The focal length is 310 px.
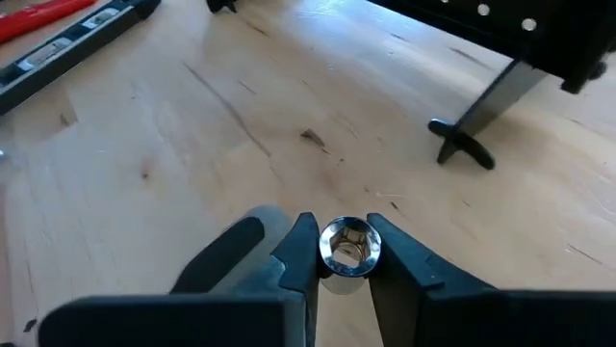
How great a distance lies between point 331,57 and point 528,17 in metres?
0.12

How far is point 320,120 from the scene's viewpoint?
188mm

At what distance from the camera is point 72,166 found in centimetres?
20.1

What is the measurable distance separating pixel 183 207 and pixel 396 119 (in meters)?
0.13

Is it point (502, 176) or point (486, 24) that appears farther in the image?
point (486, 24)

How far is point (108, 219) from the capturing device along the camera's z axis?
172mm

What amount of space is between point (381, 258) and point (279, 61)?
0.615 feet

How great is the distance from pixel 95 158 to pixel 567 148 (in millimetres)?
271

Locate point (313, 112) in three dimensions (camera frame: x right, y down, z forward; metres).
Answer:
(0.000, -0.038, 0.194)

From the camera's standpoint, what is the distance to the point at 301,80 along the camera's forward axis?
213 millimetres

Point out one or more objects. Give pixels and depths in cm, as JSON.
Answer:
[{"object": "small silver socket", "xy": [348, 250], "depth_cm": 9.8}]

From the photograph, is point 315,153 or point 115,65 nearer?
point 315,153

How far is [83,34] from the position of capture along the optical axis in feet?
0.91

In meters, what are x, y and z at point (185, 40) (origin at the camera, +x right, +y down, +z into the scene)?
(-0.112, -0.117, 0.270)

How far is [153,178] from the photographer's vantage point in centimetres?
18.4

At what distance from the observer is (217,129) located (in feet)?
0.65

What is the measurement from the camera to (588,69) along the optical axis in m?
0.13

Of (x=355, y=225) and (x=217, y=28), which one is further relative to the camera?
(x=217, y=28)
